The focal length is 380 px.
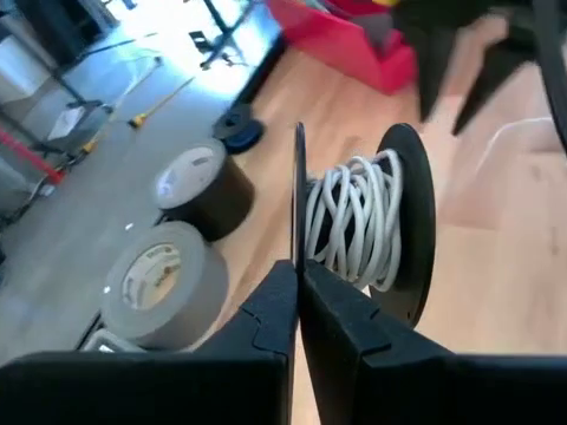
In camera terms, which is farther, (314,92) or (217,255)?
(314,92)

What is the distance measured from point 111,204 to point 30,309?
29.29 inches

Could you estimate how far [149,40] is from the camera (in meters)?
3.649

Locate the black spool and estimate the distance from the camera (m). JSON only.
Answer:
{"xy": [391, 224], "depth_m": 0.129}

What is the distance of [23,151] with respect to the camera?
2737mm

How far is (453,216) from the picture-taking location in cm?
34.8

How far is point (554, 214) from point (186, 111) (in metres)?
2.537

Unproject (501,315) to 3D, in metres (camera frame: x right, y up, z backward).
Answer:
(0.156, -0.075, -0.286)

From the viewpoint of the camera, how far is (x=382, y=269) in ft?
0.436

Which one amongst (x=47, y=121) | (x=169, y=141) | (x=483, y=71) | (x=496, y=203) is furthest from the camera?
(x=47, y=121)

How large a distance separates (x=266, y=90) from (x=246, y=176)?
0.659ft

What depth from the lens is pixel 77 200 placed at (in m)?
2.524

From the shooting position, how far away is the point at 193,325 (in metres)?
0.372

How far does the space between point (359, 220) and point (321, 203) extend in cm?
1.3

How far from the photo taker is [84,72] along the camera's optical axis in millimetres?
3971

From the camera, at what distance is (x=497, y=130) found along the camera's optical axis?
1.256 feet

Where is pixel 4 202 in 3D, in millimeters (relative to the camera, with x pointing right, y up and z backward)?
(-2297, 83, -2940)

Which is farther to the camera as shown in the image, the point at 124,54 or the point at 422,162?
the point at 124,54
